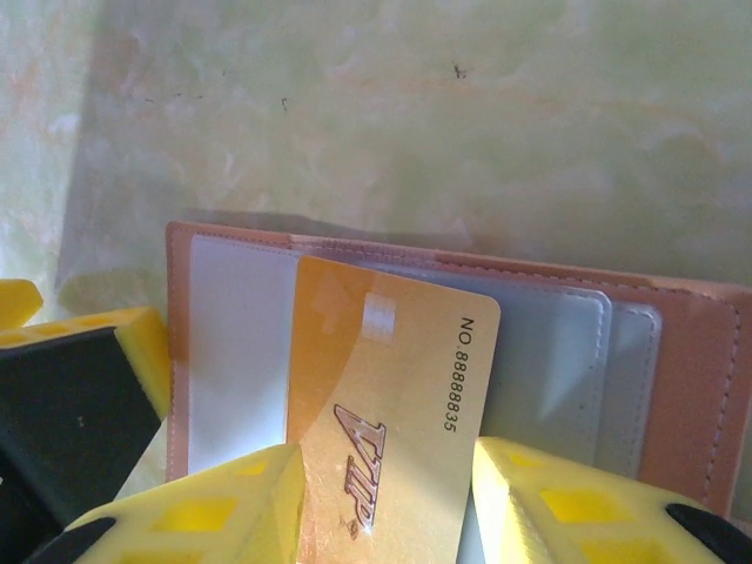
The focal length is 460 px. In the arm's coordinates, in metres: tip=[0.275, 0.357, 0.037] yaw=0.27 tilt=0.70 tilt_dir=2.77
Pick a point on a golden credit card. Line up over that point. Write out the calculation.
Golden credit card: at (394, 376)
Going straight down, the gripper lands at: (439, 428)
Offset right in the picture ≈ -0.011 m
Offset up in the picture ≈ 0.011 m
Picture right, in the arm's axes = (cos(yaw), sin(yaw)) = (cos(0.27), sin(0.27)) = (0.964, 0.267)
Picture up, in the arm's axes = (-sin(yaw), cos(yaw)) = (-0.267, 0.964)
Move = offset right × picture right + offset up × picture up = -0.011 × (0.964, 0.267) + 0.011 × (-0.267, 0.964) = (-0.014, 0.008) m
New position = tip + move = (0.275, 0.357) + (-0.014, 0.008) = (0.261, 0.365) m
Length of the move = √((-0.014)² + 0.008²) = 0.016 m
Already lined up (within 0.02 m)? 0.016 < 0.02, so yes
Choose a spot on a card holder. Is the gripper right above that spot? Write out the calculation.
Card holder: at (693, 388)
Going straight down, the gripper lands at: (439, 428)
Offset right in the picture ≈ 0.052 m
Offset up in the picture ≈ 0.017 m
Picture right, in the arm's axes = (cos(yaw), sin(yaw)) = (cos(0.27), sin(0.27)) = (0.964, 0.267)
Picture up, in the arm's axes = (-sin(yaw), cos(yaw)) = (-0.267, 0.964)
Move = offset right × picture right + offset up × picture up = 0.052 × (0.964, 0.267) + 0.017 × (-0.267, 0.964) = (0.046, 0.030) m
New position = tip + move = (0.275, 0.357) + (0.046, 0.030) = (0.321, 0.387) m
Length of the move = √(0.046² + 0.030²) = 0.055 m
Lined up (within 0.02 m)? 0.055 ≥ 0.02, so no
